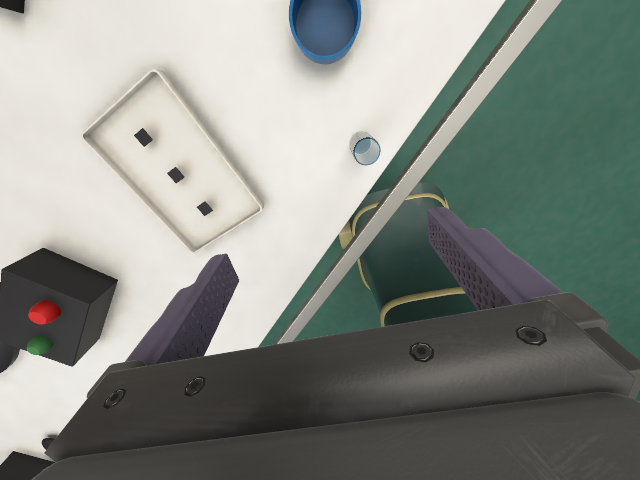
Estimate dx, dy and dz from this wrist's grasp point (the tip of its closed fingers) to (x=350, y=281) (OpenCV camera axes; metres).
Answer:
(0.157, 0.214, 1.279)

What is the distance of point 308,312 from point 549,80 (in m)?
1.228

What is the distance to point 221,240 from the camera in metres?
0.462

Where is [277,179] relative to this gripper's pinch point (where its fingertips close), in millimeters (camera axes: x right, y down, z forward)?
(-68, -96, 259)

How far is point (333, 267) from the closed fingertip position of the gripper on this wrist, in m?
0.317

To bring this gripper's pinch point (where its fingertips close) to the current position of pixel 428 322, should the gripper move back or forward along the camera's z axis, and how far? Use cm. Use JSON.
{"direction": "back", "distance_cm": 9.1}

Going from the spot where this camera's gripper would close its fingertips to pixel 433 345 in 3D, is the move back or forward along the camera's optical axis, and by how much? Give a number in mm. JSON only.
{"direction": "back", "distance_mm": 97}

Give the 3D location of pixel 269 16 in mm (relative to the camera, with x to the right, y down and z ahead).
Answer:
(-60, -265, 323)

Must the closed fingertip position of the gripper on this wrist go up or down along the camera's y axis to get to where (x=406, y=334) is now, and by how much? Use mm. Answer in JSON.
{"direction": "down", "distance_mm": 17}

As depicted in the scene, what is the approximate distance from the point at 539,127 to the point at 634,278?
1018 millimetres

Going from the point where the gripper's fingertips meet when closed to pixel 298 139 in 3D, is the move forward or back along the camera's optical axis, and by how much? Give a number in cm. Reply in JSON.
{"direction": "forward", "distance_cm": 23.3}

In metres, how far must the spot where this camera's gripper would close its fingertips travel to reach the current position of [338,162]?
0.274

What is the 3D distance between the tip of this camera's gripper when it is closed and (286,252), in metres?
0.324

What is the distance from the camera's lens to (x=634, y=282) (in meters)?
1.393

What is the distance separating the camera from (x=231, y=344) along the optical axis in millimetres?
576

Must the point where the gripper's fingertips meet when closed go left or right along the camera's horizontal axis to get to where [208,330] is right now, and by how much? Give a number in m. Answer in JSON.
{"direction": "left", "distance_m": 0.054}

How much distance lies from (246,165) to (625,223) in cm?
172.8

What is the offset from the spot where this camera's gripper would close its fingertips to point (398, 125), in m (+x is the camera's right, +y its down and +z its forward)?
(0.104, -0.161, 0.221)

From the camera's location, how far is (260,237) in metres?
0.458

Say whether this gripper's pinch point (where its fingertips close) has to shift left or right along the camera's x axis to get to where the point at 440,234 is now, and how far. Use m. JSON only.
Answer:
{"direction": "right", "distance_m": 0.052}
